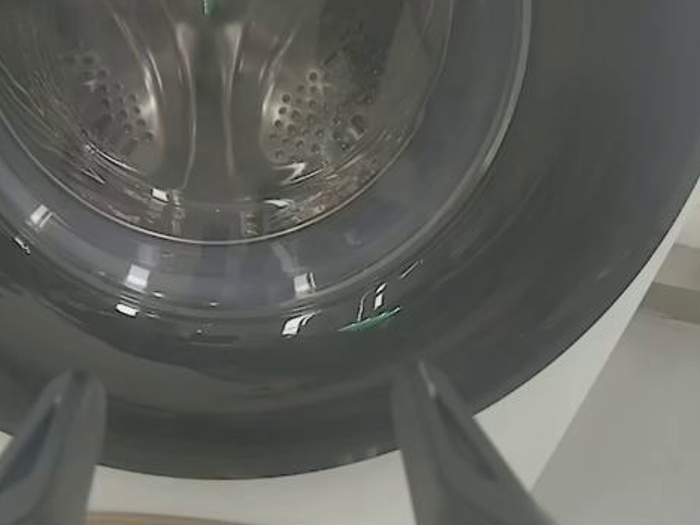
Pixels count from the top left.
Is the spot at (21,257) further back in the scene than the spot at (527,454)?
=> no
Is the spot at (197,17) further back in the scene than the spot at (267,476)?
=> no
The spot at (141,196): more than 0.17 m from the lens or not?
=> yes
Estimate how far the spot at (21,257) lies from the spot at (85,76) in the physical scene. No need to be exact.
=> 0.10 m
